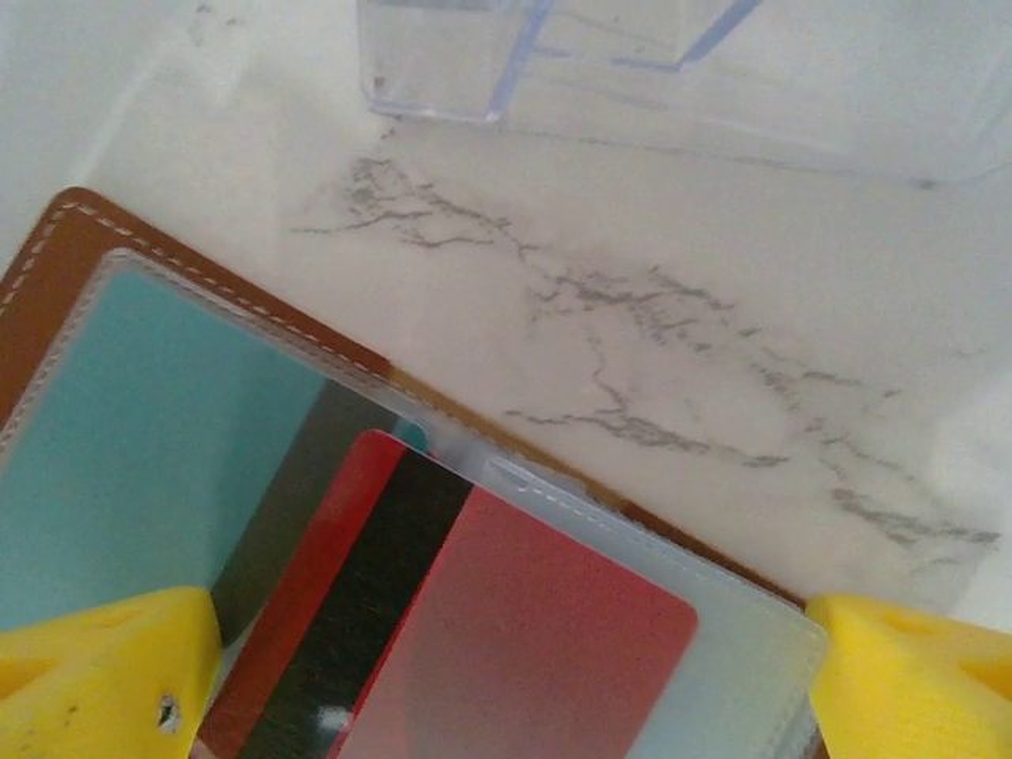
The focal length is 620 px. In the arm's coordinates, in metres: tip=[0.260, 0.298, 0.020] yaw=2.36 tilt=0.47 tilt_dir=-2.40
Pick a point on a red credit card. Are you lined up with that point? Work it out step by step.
Red credit card: at (437, 625)
Going straight down, the gripper lands at: (509, 624)
Offset right in the image ≈ -0.010 m
Offset up in the image ≈ 0.001 m
Image right, in the arm's axes = (cos(yaw), sin(yaw)) = (cos(2.36), sin(2.36)) = (-0.710, 0.704)
Image up, in the arm's axes = (-sin(yaw), cos(yaw)) = (-0.704, -0.710)
Move = offset right · image right + offset up · image up = -0.010 · (-0.710, 0.704) + 0.001 · (-0.704, -0.710) = (0.006, -0.008) m
Goal = tip + move = (0.260, 0.298) + (0.006, -0.008) = (0.266, 0.290) m
Distance to move = √(0.006² + (-0.008)²) = 0.010 m
Lined up (within 0.02 m)? 0.010 < 0.02, so yes
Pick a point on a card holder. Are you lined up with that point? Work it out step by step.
Card holder: at (184, 415)
Going straight down, the gripper lands at: (509, 624)
Offset right in the image ≈ -0.048 m
Offset up in the image ≈ 0.031 m
Image right, in the arm's axes = (cos(yaw), sin(yaw)) = (cos(2.36), sin(2.36)) = (-0.710, 0.704)
Image up, in the arm's axes = (-sin(yaw), cos(yaw)) = (-0.704, -0.710)
Move = offset right · image right + offset up · image up = -0.048 · (-0.710, 0.704) + 0.031 · (-0.704, -0.710) = (0.012, -0.056) m
Goal = tip + move = (0.260, 0.298) + (0.012, -0.056) = (0.272, 0.242) m
Distance to move = √(0.012² + (-0.056)²) = 0.057 m
Lined up (within 0.02 m)? 0.057 ≥ 0.02, so no
